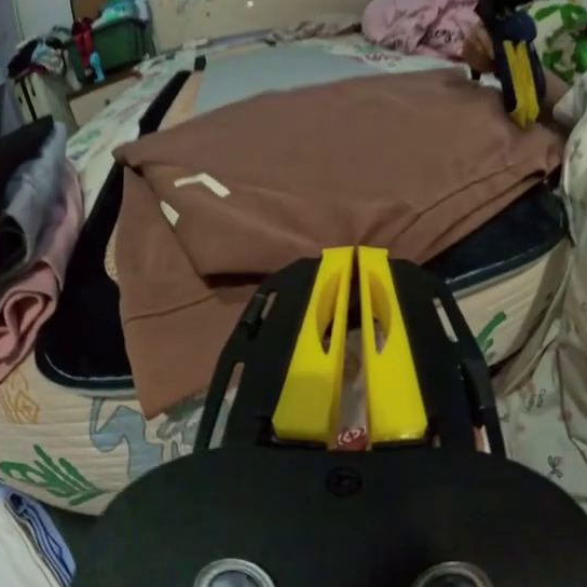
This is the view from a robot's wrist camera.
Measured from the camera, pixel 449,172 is 28 centimeters away.
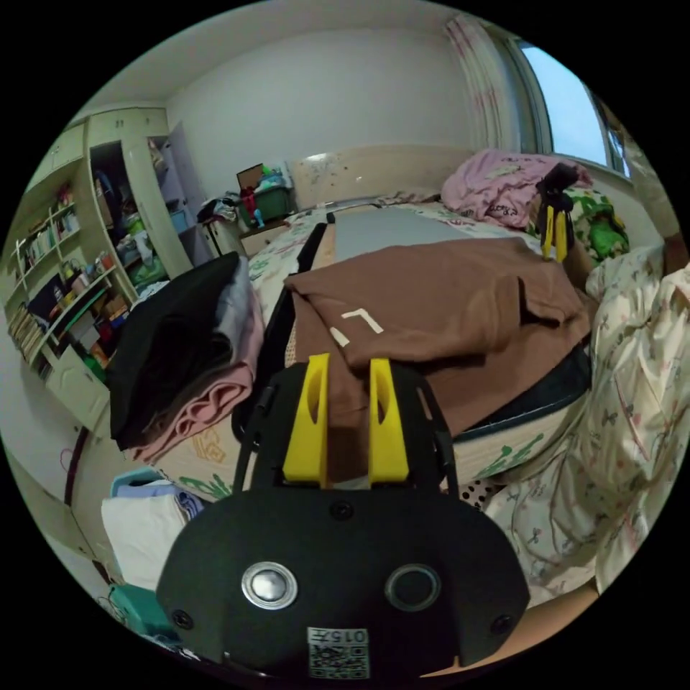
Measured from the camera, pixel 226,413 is 26 centimeters away.
